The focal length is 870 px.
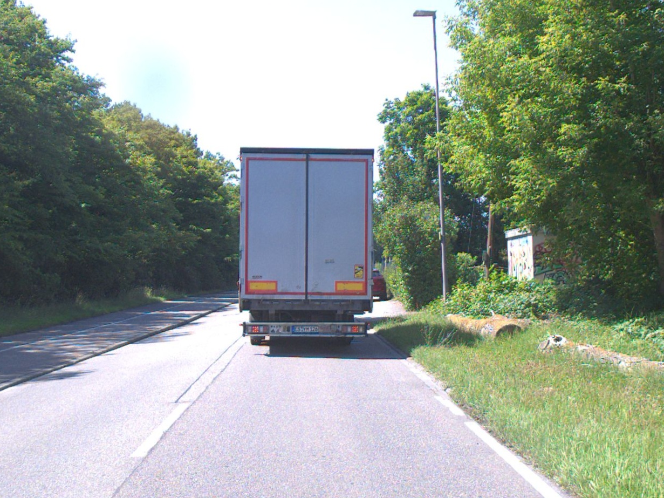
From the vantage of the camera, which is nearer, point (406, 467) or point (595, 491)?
point (595, 491)

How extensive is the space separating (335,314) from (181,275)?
56.0 meters

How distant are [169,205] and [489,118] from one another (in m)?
42.5

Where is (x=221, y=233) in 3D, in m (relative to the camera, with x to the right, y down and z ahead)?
(-10.08, -1.35, 79.19)

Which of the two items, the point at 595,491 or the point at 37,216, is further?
the point at 37,216

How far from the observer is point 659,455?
5.98 metres

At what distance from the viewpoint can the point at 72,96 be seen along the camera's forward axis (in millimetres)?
46496

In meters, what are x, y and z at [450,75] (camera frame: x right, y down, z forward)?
(2.49, -3.47, 18.51)

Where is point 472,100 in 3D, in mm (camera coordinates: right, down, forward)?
(2963, -3006, 18599)

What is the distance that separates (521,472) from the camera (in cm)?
661

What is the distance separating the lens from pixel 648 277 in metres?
19.1

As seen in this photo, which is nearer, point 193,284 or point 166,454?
point 166,454

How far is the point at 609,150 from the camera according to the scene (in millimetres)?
17344

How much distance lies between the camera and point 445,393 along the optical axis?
11.0 meters

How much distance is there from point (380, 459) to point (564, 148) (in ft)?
36.5

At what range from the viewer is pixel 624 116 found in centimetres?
1852

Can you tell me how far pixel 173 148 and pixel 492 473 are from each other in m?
65.4

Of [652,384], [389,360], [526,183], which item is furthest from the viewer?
[526,183]

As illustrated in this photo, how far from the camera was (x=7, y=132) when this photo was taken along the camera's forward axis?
113ft

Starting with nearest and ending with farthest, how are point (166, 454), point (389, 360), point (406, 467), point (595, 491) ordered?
point (595, 491) < point (406, 467) < point (166, 454) < point (389, 360)

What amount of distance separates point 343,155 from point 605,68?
6.58m

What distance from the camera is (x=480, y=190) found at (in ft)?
68.6

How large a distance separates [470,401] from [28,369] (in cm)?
940
